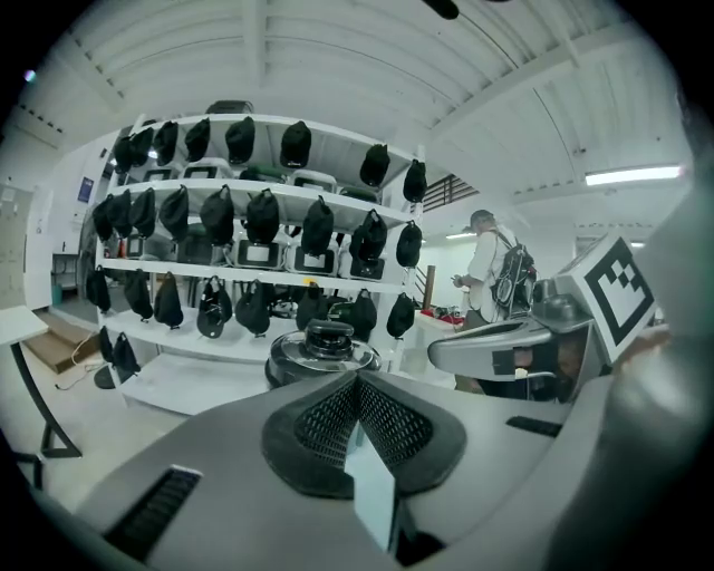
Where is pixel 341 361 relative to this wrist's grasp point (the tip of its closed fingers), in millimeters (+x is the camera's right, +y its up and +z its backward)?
(-36, -95, -213)

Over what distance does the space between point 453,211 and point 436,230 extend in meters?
1.102

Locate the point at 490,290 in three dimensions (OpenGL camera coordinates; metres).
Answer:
(0.873, -0.016, -0.930)

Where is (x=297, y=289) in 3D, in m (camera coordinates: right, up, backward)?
(-0.690, -0.015, -1.924)

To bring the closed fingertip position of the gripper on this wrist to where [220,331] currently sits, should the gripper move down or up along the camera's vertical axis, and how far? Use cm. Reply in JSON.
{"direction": "down", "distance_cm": 14.5}

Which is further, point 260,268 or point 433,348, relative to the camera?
point 260,268

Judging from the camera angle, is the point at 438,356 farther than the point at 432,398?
Yes

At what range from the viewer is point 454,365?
0.389ft

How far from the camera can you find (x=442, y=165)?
5.908 ft

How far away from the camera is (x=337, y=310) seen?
1.061 meters

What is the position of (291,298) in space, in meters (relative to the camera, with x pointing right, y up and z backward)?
(-0.812, -0.129, -2.054)

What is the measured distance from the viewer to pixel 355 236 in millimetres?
796

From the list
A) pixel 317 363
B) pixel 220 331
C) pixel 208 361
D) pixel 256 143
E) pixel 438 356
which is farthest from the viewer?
pixel 208 361

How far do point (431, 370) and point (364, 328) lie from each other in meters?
0.845

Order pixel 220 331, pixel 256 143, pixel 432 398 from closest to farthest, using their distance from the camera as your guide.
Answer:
pixel 432 398, pixel 220 331, pixel 256 143

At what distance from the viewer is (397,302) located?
92.4 cm

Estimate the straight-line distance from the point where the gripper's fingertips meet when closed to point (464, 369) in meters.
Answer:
0.079

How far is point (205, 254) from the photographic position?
2.390 ft

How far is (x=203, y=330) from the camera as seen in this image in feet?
1.990

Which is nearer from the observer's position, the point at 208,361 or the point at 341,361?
the point at 341,361

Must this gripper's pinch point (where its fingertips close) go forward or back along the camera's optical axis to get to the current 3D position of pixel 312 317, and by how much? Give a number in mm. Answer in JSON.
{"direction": "forward", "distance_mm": 615}

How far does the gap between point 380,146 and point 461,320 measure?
146.3 centimetres

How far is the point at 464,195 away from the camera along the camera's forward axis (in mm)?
3208

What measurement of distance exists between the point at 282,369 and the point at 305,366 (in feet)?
0.133

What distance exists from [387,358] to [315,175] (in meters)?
1.220

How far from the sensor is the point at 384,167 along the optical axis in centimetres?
79.2

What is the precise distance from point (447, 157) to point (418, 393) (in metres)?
2.677
